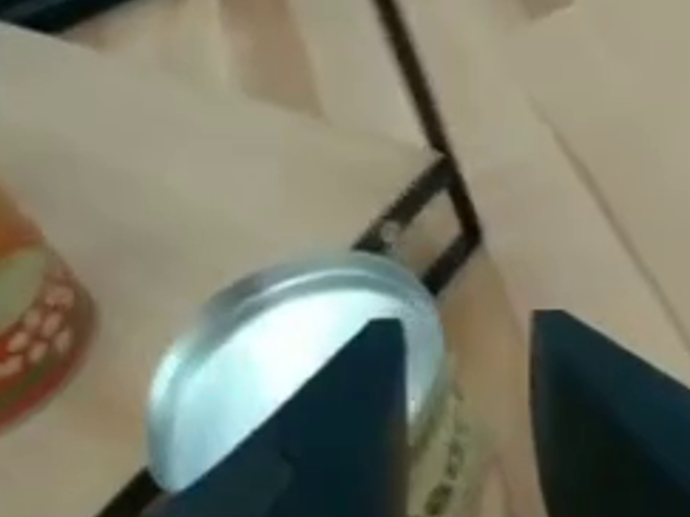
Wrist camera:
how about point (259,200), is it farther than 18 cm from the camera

Yes

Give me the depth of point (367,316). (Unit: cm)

20.5

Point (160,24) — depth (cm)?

56.9

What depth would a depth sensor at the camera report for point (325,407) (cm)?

8.0

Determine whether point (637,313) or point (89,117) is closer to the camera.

point (637,313)

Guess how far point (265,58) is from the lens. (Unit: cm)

49.5

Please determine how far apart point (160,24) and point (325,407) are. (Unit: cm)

52.7

